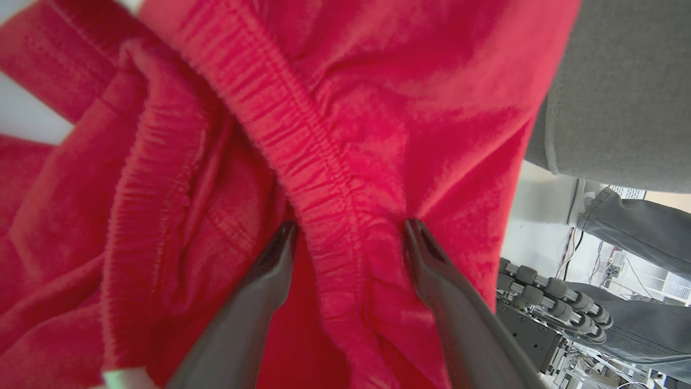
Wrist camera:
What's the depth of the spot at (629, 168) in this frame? 229mm.
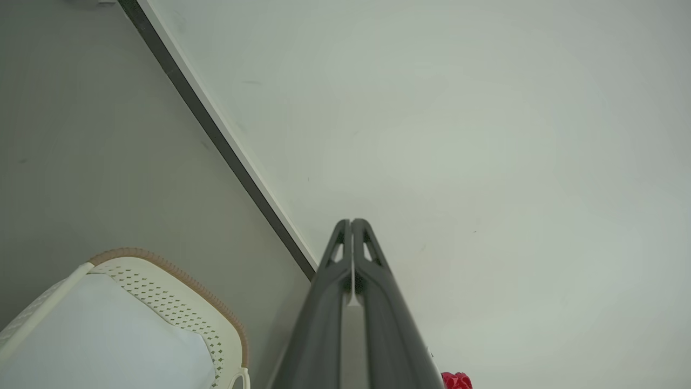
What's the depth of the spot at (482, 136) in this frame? 642mm.
